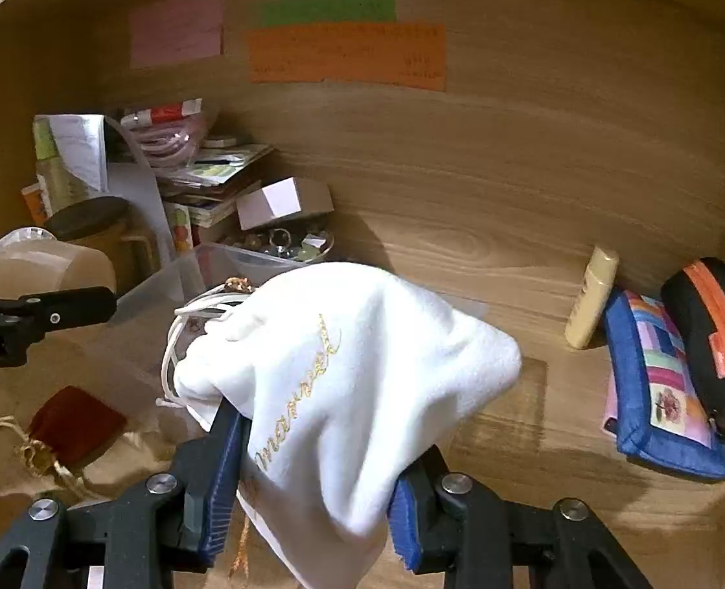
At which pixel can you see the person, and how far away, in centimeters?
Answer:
Person not found.
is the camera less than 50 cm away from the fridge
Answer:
Fridge not found.
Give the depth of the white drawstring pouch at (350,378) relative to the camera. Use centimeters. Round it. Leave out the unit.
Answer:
9
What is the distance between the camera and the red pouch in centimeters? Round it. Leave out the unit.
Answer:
23
